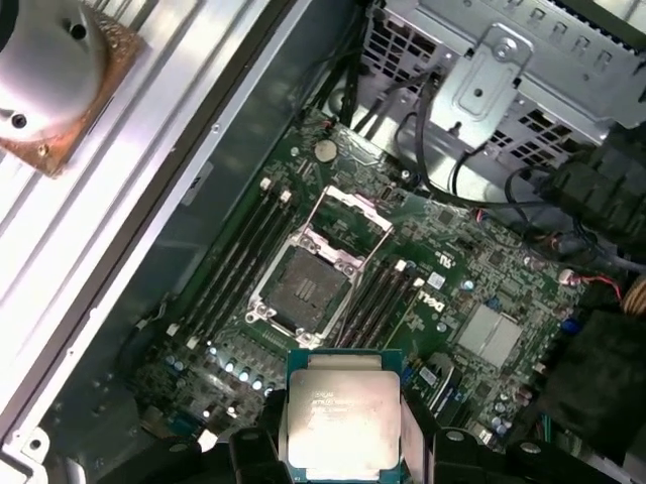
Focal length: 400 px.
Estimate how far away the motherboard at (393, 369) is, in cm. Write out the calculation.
Physical size ≈ 30.7 cm
Edges: (207, 253), (504, 438)
Size in pixels = sqrt((504 - 207)^2 + (438 - 253)^2) = 350 px
Depth = focal length * physical size / size in pixels = 400 * 30.7 / 350 = 35.1 cm
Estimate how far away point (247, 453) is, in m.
0.099
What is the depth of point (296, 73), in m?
0.294
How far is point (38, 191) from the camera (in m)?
0.376
